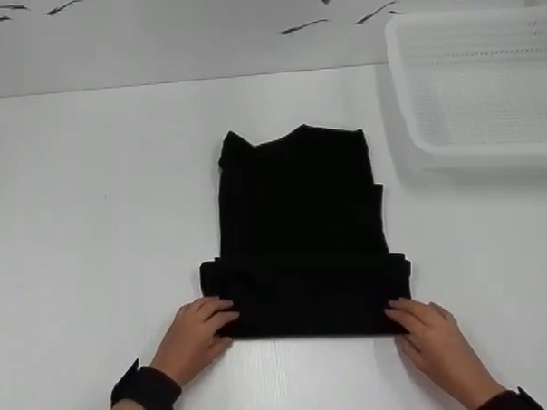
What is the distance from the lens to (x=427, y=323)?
2.038 feet

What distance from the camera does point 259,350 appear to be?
2.166 ft

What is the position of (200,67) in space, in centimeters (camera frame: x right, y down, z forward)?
(-12.7, -24.3, 82.6)

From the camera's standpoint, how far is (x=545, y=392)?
677 millimetres

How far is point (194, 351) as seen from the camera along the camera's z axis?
579mm

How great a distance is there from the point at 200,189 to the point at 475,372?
430 millimetres

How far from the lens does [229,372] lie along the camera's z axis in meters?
0.642

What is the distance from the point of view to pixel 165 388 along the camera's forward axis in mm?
547

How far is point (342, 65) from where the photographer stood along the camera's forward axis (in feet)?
2.751

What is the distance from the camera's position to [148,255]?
0.707m

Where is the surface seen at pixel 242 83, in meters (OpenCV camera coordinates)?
(-0.056, -0.223, 0.869)

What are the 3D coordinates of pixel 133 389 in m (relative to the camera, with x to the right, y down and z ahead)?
(-0.155, 0.204, 0.528)

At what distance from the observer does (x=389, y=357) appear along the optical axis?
2.220 ft
